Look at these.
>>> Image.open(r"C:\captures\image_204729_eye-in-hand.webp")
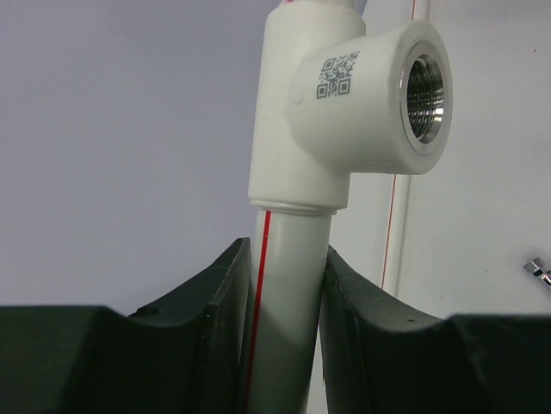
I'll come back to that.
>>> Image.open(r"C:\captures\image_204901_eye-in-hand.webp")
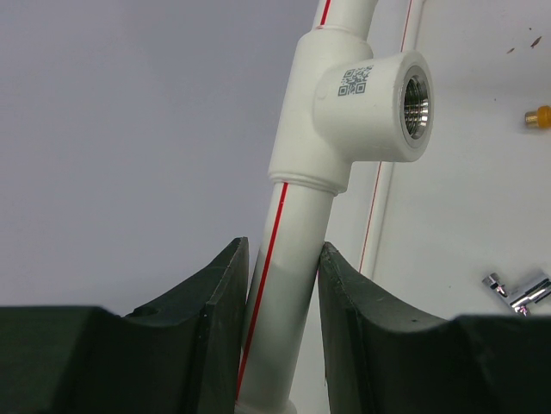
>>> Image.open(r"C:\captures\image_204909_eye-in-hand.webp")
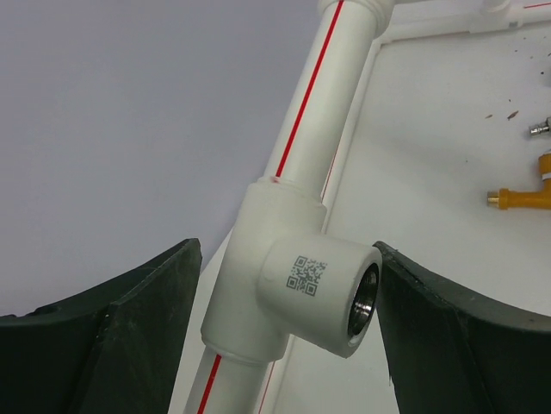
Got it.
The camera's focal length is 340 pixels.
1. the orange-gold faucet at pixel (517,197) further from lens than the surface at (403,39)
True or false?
False.
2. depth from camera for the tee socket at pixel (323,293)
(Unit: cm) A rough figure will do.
10 centimeters.
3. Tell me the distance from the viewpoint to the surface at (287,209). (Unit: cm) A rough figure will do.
12 centimeters.
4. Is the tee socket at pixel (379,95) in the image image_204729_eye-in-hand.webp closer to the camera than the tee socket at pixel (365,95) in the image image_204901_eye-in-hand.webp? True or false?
True.
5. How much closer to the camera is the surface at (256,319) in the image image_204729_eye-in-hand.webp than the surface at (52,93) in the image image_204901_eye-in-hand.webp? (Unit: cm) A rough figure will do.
31 centimeters.
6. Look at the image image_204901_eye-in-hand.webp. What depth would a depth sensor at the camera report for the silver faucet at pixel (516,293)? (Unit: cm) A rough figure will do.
38 centimeters.
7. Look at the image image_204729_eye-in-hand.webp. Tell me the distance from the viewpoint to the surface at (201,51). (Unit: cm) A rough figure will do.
48 centimeters.
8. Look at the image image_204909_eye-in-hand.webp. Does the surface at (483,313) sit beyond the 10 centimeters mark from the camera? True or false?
False.
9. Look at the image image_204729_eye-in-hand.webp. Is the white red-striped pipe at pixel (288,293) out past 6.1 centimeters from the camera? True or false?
True.
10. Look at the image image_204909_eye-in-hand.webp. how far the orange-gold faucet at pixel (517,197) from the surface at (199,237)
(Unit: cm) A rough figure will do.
51 centimeters.
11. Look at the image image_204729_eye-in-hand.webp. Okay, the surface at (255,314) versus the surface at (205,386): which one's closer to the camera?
The surface at (205,386).
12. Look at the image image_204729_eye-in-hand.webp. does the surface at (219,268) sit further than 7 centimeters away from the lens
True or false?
True.
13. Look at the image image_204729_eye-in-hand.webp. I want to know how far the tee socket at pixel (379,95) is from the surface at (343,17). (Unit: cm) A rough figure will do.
4 centimeters.
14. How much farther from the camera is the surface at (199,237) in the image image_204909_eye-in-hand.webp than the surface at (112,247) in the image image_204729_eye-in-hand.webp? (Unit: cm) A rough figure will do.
13 centimeters.
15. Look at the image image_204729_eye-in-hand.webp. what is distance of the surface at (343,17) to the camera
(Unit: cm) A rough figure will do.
10 centimeters.
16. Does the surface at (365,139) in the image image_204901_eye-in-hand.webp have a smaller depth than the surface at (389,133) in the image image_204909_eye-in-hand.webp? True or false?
True.
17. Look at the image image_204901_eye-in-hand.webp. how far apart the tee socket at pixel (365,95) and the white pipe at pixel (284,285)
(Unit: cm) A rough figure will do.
7 centimeters.
